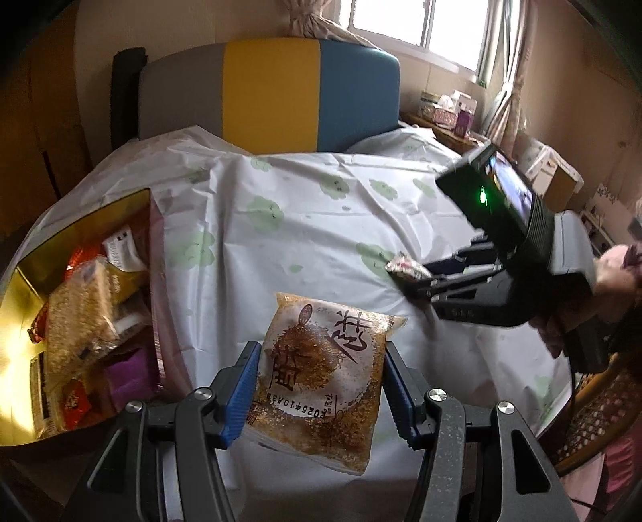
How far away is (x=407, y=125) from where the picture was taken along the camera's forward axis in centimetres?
87.7

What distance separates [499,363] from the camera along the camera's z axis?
0.582ft

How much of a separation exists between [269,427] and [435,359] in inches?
5.69

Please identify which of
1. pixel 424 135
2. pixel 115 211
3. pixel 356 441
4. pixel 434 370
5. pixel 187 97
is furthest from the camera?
pixel 424 135

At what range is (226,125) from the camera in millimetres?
743

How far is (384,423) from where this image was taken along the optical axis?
0.468 feet

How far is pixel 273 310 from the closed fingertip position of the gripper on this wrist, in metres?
0.074

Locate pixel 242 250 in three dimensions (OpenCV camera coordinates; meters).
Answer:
(-0.077, -0.030, 0.239)

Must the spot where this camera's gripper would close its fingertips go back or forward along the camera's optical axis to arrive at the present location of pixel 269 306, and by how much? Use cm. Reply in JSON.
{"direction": "forward", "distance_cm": 6.6}

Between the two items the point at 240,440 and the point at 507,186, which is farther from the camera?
the point at 240,440

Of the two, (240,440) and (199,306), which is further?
(199,306)

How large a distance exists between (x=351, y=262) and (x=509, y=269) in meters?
0.156

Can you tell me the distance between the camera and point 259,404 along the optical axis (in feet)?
0.332

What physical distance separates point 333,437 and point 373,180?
39.3 centimetres

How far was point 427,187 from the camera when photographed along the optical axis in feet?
1.344

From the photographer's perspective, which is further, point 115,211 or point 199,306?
point 115,211

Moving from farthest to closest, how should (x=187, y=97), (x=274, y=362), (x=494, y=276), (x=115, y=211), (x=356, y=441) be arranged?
(x=187, y=97)
(x=115, y=211)
(x=494, y=276)
(x=274, y=362)
(x=356, y=441)

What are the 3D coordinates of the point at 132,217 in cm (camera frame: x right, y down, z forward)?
(-24.1, -8.2, 24.5)

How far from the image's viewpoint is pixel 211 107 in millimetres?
682

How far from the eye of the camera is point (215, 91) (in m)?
0.649

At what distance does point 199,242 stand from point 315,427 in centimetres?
22.3

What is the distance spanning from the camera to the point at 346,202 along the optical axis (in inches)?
12.94

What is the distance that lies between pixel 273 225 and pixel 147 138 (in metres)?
0.778

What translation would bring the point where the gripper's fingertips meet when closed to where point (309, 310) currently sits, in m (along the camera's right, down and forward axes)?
(-0.004, -0.020, -0.014)

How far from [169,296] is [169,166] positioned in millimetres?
368

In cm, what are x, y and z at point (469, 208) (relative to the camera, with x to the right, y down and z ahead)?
(8.2, -3.9, 11.2)

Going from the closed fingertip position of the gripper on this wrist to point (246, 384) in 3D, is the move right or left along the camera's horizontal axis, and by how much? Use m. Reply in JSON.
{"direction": "left", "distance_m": 0.028}
